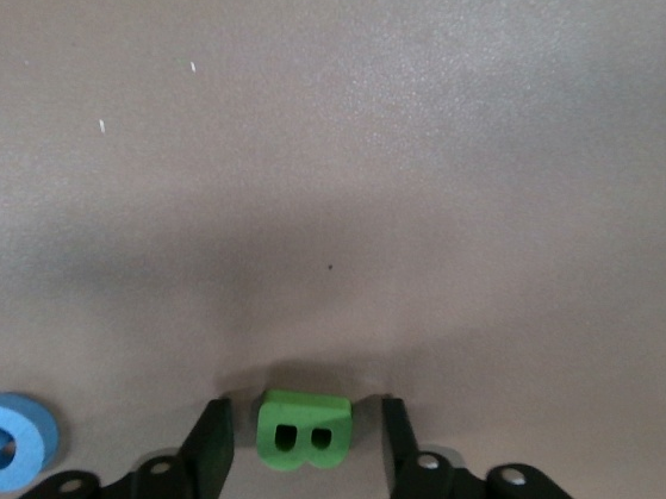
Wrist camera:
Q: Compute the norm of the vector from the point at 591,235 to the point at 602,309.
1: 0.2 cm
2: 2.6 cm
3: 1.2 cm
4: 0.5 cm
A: 2
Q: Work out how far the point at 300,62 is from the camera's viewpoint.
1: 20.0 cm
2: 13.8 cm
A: 2
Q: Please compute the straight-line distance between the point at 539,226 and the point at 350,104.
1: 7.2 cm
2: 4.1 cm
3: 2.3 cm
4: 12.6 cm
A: 1
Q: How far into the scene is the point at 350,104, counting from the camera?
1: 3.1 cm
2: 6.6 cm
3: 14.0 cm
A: 3
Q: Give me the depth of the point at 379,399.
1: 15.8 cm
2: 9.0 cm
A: 1
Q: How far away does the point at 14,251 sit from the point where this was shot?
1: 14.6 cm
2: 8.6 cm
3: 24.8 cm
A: 1
